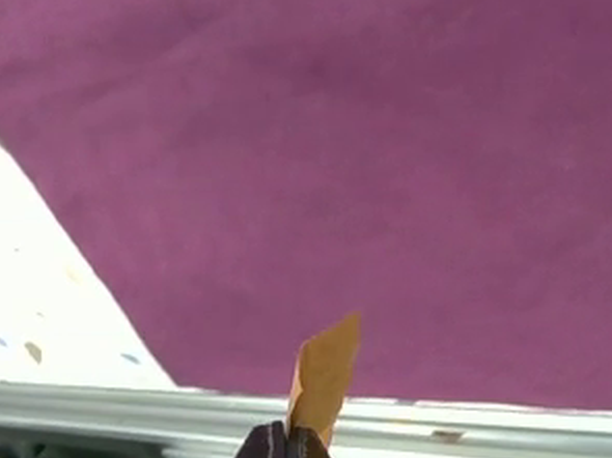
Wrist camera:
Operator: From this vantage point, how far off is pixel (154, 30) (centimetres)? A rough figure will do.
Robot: 30
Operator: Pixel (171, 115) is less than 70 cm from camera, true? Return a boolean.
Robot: true
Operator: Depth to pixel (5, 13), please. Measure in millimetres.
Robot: 321
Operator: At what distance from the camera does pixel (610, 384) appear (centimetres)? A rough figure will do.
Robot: 32
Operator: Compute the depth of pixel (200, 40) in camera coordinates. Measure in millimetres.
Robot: 291
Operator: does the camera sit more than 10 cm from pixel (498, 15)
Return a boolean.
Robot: true
